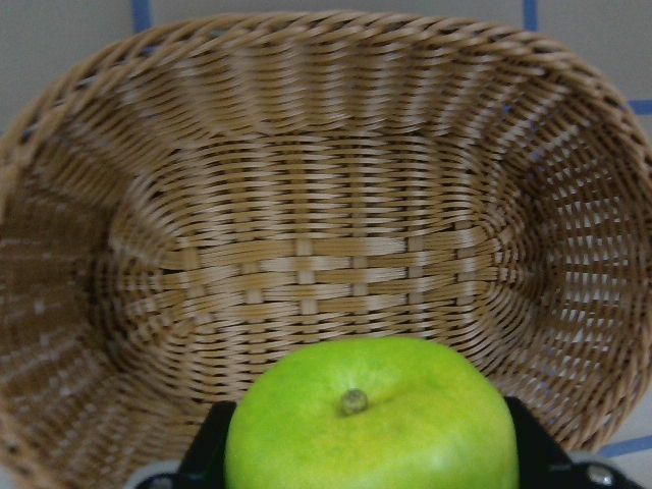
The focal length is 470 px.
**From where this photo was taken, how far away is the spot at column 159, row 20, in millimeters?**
261

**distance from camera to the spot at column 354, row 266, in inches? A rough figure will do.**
11

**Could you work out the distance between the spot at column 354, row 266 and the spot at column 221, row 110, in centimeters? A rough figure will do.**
11

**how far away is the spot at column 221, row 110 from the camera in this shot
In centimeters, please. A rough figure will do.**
25

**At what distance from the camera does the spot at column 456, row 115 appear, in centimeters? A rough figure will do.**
28

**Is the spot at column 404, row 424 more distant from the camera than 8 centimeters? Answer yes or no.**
Yes

